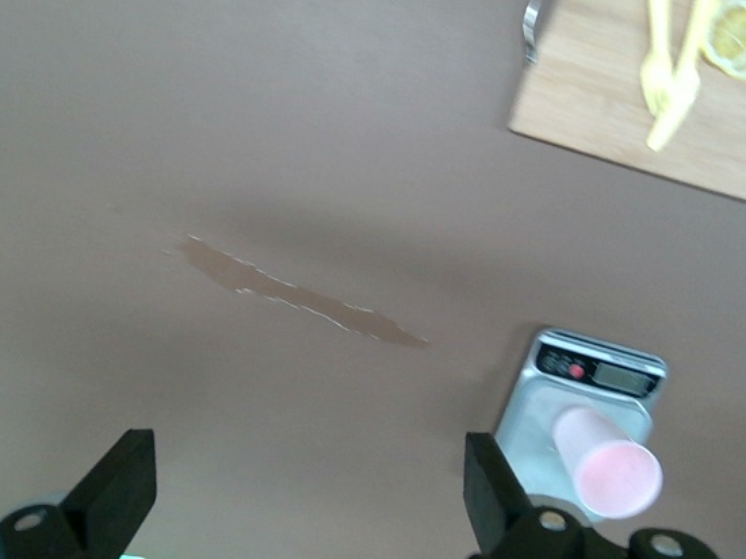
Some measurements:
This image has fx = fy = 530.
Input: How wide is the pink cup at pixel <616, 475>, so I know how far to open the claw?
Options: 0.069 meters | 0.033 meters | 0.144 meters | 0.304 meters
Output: 0.069 meters
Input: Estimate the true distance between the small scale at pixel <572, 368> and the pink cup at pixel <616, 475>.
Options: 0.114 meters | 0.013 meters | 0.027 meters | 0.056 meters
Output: 0.114 meters
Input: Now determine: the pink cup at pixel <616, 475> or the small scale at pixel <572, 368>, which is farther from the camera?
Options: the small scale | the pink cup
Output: the small scale
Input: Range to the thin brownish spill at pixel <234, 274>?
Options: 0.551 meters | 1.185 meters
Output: 0.551 meters
